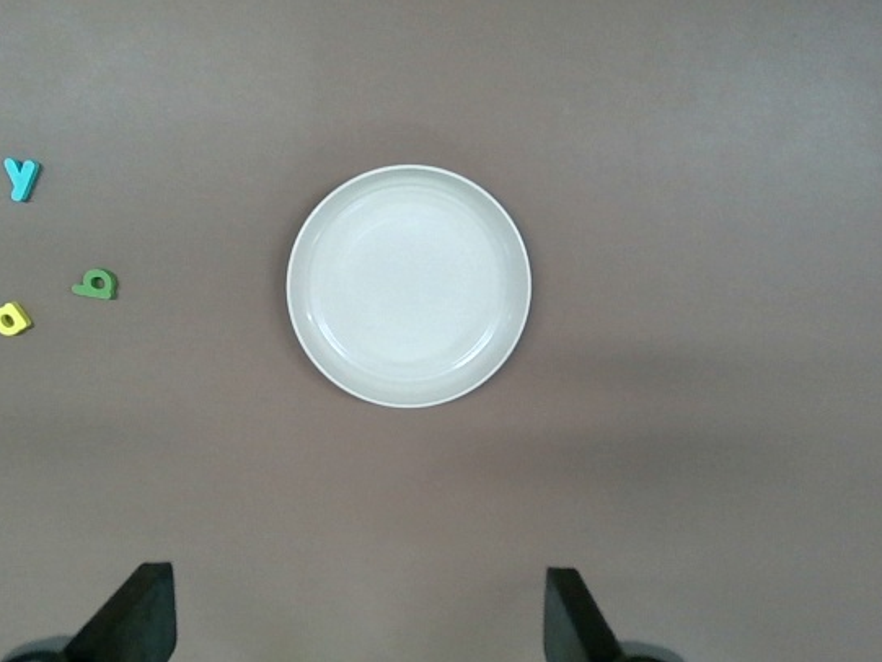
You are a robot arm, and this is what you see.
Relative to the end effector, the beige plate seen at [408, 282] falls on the right.
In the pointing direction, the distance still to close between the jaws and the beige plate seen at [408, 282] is 15 inches.
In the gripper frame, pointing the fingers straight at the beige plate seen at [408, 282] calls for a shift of 1 inch to the right and 3 inches up.
